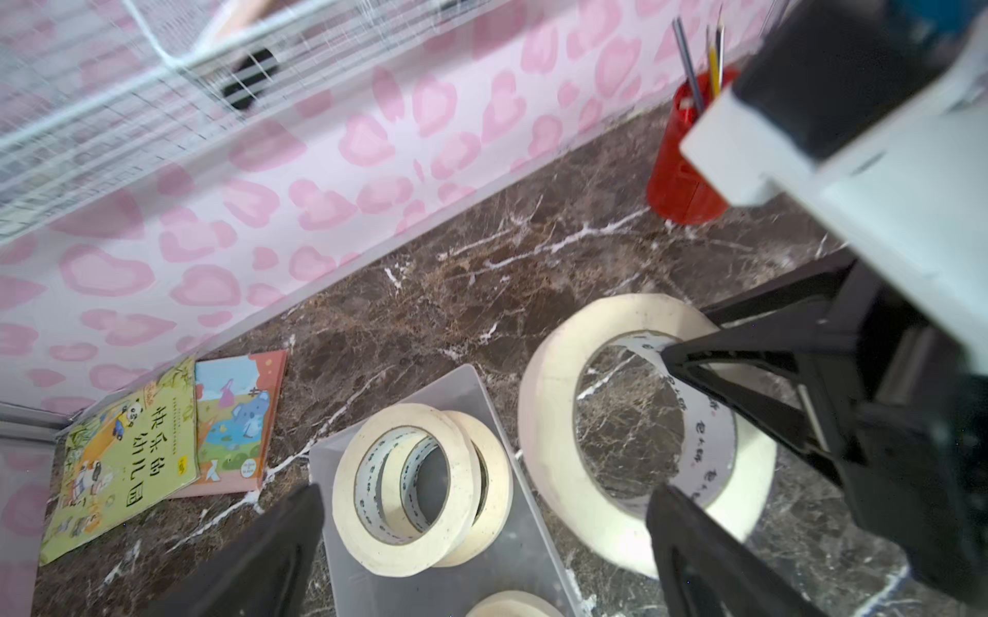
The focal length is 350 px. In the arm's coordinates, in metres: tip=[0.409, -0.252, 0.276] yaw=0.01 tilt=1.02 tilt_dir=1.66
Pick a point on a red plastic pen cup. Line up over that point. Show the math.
Red plastic pen cup: pixel (684, 200)
Where the gripper would land: (524, 521)
Gap right in the picture ≈ 0.200 m
Gap up in the picture ≈ 0.288 m
Picture right, in the arm's axes = (cos(yaw), sin(yaw)) = (cos(0.01), sin(0.01)) = (1.000, 0.010)
Picture up, in the arm's axes = (-sin(yaw), cos(yaw)) = (-0.010, 1.000)
Move = gap right × picture right + gap up × picture up = 0.200 × (1.000, 0.010) + 0.288 × (-0.010, 1.000) = (0.197, 0.290) m
Goal = tip + move = (0.409, -0.252) + (0.197, 0.290) = (0.606, 0.038) m
Distance to move = √(0.197² + 0.290²) = 0.351 m
Lined up already (within 0.02 m)? 0.351 ≥ 0.02, so no
